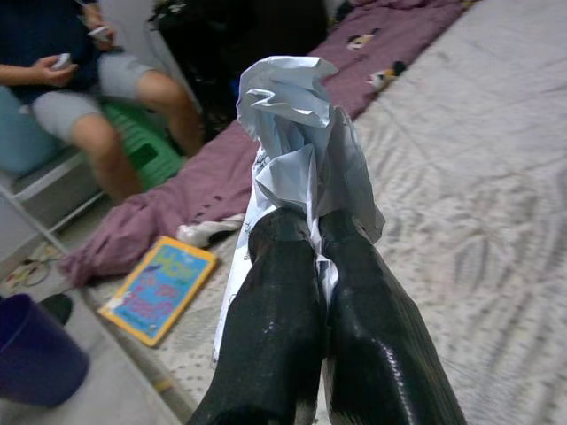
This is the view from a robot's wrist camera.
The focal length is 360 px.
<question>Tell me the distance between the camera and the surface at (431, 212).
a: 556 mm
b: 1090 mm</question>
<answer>a</answer>
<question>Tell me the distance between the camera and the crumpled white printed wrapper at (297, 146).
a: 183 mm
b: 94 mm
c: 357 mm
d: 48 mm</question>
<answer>b</answer>
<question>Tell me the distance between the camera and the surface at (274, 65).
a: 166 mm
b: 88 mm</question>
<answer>b</answer>
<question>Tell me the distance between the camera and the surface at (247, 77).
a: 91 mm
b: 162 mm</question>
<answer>a</answer>
